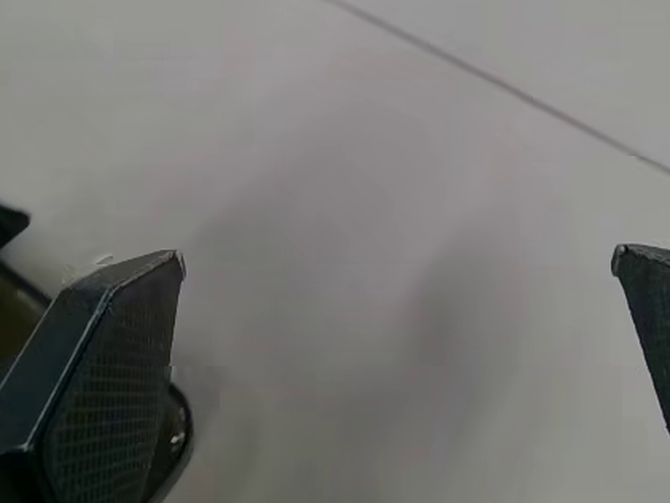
If I'm looking through this camera, how far away is pixel x=599, y=169 (cm)? Return JSON.
=> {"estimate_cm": 22.3}
What is the true 3D distance from pixel x=363, y=395 to pixel x=447, y=298 (cm)? Return JSON.
=> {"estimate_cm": 3.9}
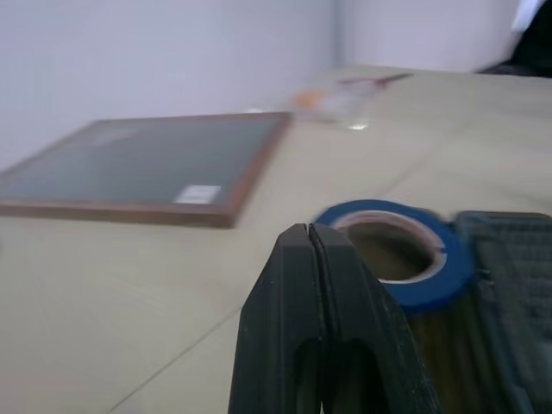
If I'm looking through this camera, how far away is pixel x=247, y=348 (cm)? Return JSON.
=> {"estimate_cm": 6.0}
What is the true 3D distance from pixel x=429, y=255 to pixel x=334, y=273 (cm)? Return JSON.
=> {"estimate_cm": 20.2}
